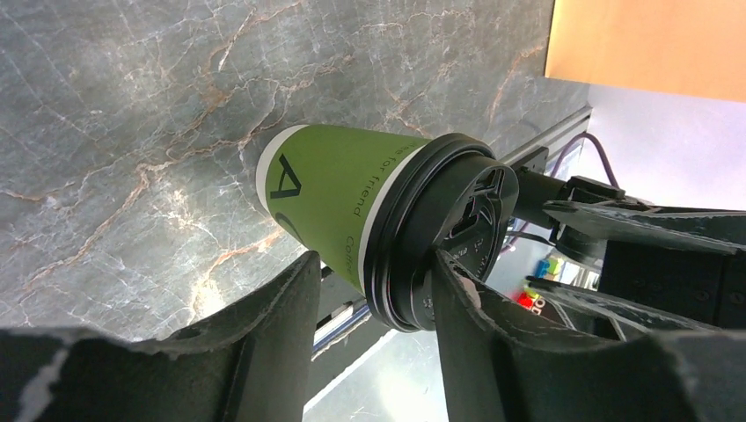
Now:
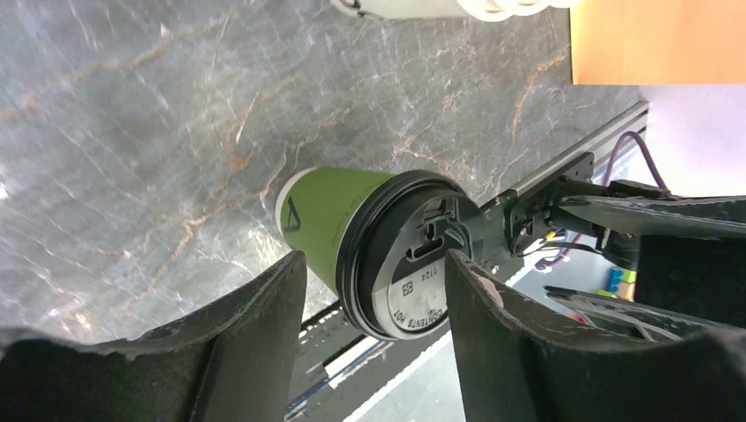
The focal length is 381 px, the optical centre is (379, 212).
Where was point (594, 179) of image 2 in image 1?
[546, 173]
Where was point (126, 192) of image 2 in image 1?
[58, 114]
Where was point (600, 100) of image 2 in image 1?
[560, 98]
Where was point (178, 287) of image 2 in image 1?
[121, 251]
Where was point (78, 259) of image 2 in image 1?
out of view
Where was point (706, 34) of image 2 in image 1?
[677, 45]
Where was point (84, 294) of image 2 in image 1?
out of view
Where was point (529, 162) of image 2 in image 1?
[498, 148]
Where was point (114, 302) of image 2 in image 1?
[26, 268]
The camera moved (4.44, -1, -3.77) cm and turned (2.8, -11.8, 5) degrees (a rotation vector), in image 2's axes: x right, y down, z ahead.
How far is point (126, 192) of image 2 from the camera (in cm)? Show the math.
In image 1: (58, 114)
Lens distortion: small
Corrected for the turn = (58, 114) rotated by (-2.8, 11.8, -5) degrees = (171, 166)
Parallax in x = 171 − 126 = 45 px
Pixels from centre = 171 − 379 = -208 px
Depth = (focal length × move right − pixels from centre × move ahead) / parallax = (381 × 4.44 − (-208) × (-3.77)) / 45 = (1691.64 − 784.16) / 45 = 907.48 / 45 = 20.2 cm
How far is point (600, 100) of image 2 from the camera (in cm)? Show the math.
In image 1: (560, 98)
Lens distortion: small
Corrected for the turn = (560, 98) rotated by (-2.8, 11.8, -5) degrees = (652, 84)
Parallax in x = 652 − 600 = 52 px
Pixels from centre = 652 − 379 = 273 px
Depth = (focal length × move right − pixels from centre × move ahead) / parallax = (381 × 4.44 − 273 × (-3.77)) / 52 = (1691.64 − (-1029.21)) / 52 = 2720.85 / 52 = 52.3 cm
